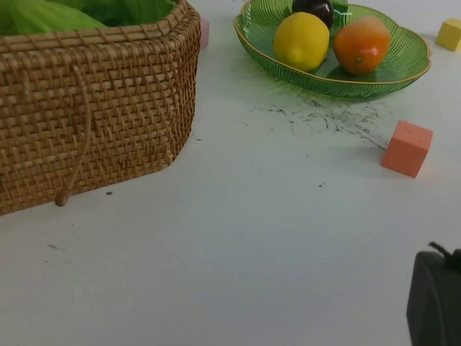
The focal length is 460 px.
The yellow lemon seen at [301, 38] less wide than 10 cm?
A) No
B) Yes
B
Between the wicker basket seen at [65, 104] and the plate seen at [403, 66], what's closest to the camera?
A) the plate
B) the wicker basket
B
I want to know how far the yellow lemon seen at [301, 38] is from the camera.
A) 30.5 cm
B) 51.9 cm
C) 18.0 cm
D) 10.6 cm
B
